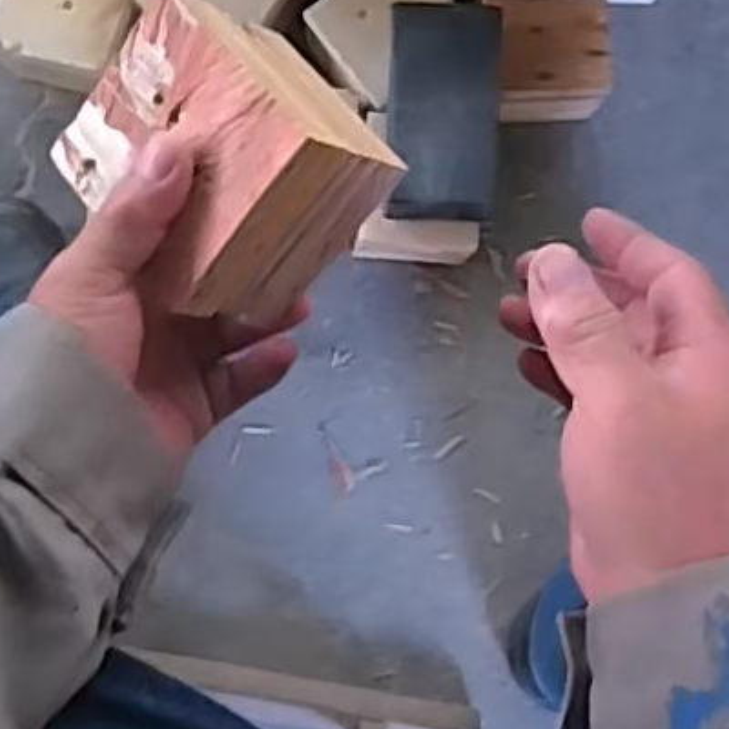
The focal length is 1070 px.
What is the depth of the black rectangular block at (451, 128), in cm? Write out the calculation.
Endpoints: (445, 3), (440, 221)
Real size ≈ 14.6 cm
Size in the image = √((445 - 440)² + (221 - 3)²) = 218 px
Distance = focal length · real size / size in the image = 1070 · 14.6 / 218 = 71.7 cm
